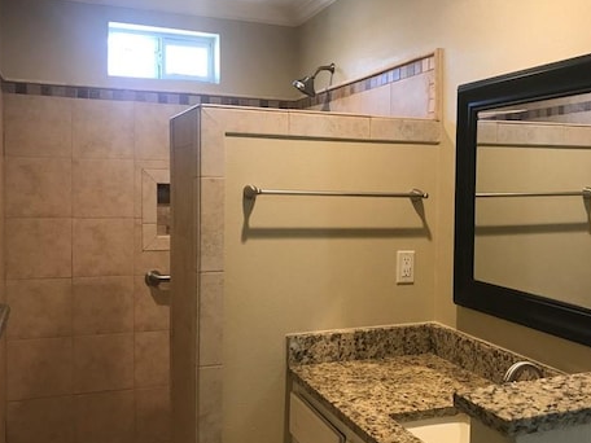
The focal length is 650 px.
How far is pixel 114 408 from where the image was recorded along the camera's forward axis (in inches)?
144

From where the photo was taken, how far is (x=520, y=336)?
1.95m

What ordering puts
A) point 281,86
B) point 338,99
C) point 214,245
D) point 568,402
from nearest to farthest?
point 568,402
point 214,245
point 338,99
point 281,86

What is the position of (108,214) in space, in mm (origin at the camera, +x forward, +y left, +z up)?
(3563, 994, 38)

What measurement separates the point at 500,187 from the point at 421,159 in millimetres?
375

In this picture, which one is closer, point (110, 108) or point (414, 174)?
point (414, 174)

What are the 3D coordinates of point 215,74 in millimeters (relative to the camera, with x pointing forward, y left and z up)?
(3788, 453, 842)

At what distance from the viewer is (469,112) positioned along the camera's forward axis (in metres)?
2.14

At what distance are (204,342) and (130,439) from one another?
1915 mm

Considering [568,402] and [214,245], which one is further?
[214,245]

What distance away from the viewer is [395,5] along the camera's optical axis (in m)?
2.69

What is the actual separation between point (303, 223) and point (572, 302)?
0.88 metres

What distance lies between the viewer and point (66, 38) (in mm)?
3477

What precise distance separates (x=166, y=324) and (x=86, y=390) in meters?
0.54

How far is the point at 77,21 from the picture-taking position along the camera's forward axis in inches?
137

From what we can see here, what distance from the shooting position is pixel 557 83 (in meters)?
1.74

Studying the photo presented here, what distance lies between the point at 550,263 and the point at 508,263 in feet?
0.59

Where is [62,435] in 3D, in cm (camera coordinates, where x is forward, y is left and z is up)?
(358, 124, -115)

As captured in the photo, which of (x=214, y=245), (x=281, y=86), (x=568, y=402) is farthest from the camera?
(x=281, y=86)

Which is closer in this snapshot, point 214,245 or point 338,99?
point 214,245

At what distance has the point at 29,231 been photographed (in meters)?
3.44

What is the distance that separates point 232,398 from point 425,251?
2.79 feet

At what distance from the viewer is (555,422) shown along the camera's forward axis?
101cm
